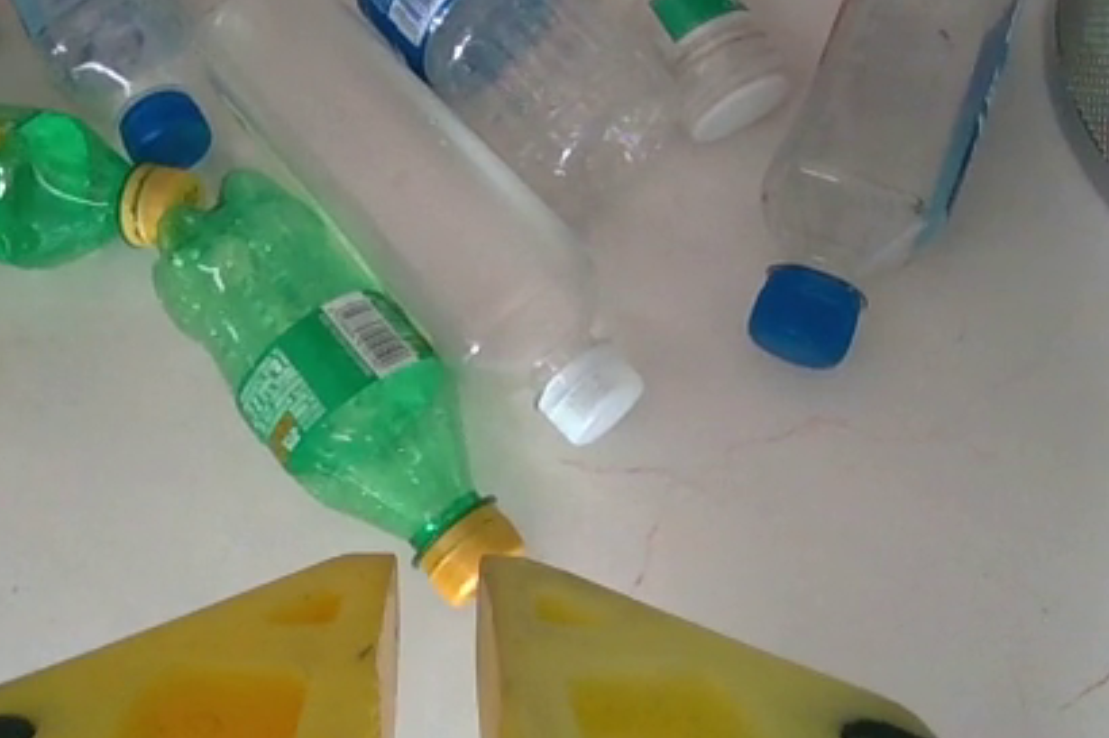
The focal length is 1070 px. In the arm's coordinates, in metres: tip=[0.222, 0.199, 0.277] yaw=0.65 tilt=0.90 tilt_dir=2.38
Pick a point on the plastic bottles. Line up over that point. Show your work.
Plastic bottles: at (496, 39)
Going straight down, the gripper lands at: (601, 670)
Error right in the picture: about -0.021 m
Error up in the picture: about 0.199 m
Picture right, in the arm's axes = (cos(yaw), sin(yaw)) = (cos(0.65), sin(0.65)) = (0.796, 0.605)
Picture up, in the arm's axes = (-sin(yaw), cos(yaw)) = (-0.605, 0.796)
Move = error right * picture right + error up * picture up = -0.021 * (0.796, 0.605) + 0.199 * (-0.605, 0.796) = (-0.137, 0.146) m
Goal = tip + move = (0.222, 0.199) + (-0.137, 0.146) = (0.085, 0.345) m
Length of the move = sqrt((-0.137)^2 + 0.146^2) = 0.200 m
Lined up before moving (within 0.02 m)? 0.200 >= 0.02, so no
